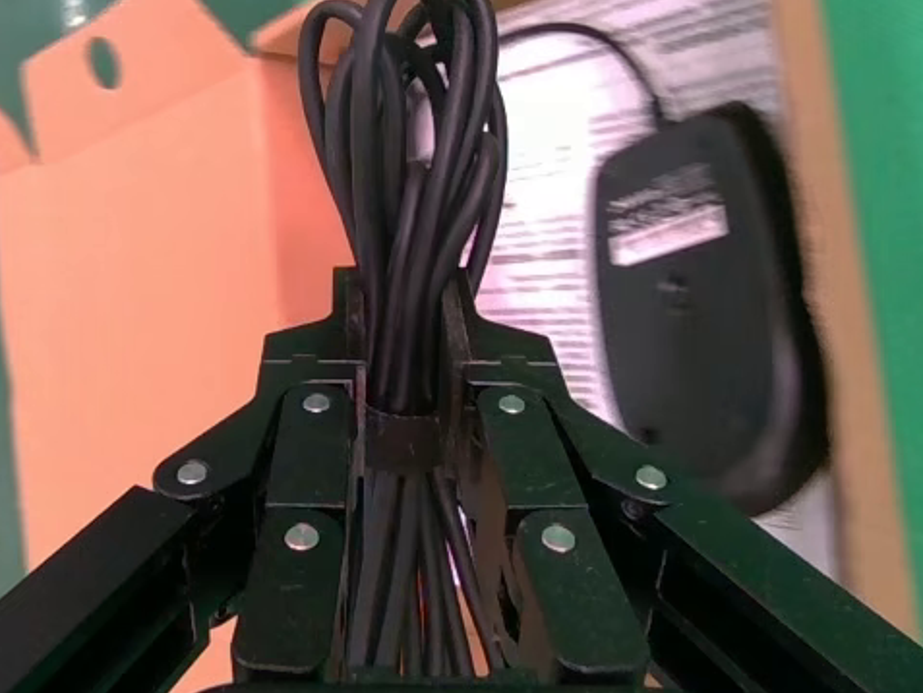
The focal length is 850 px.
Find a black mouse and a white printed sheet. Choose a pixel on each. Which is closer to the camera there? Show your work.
Black mouse: at (695, 310), depth ≈ 20.6 cm
White printed sheet: at (639, 60), depth ≈ 23.4 cm
Depths: 20.6 < 23.4
Closer: black mouse
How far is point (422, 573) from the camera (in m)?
0.147
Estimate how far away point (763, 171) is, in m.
0.196
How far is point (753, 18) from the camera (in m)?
0.211
